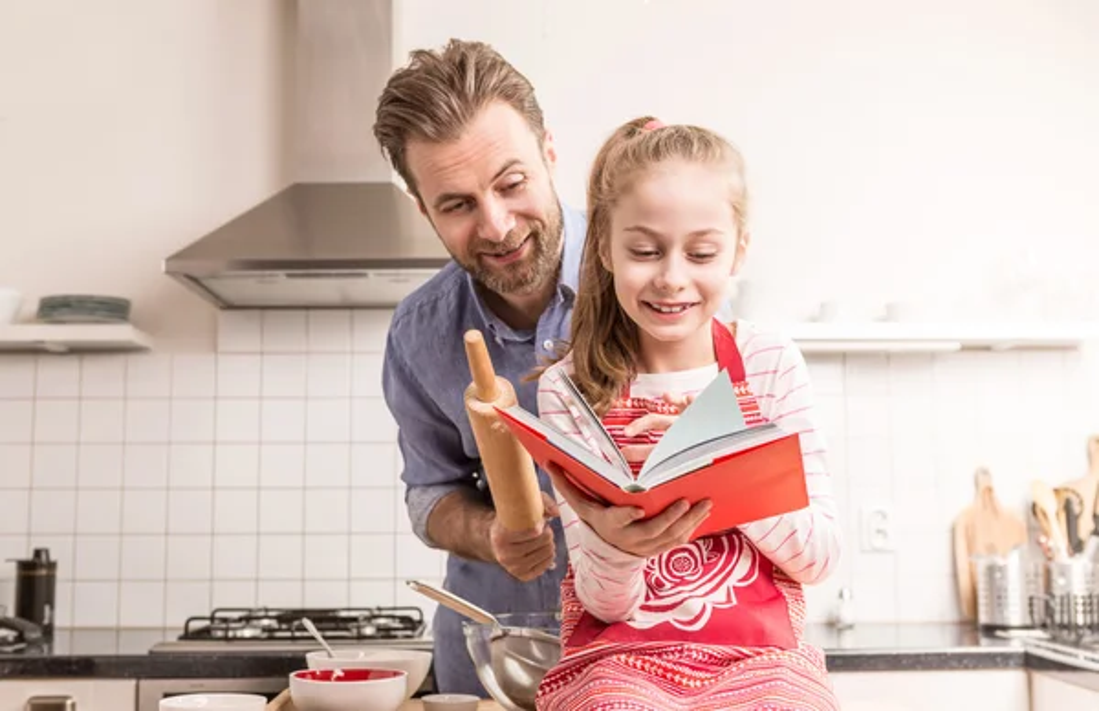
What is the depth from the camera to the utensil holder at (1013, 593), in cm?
315.2
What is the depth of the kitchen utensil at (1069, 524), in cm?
327.3
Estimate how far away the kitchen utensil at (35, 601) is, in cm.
309.0
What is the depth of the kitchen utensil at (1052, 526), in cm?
324.0
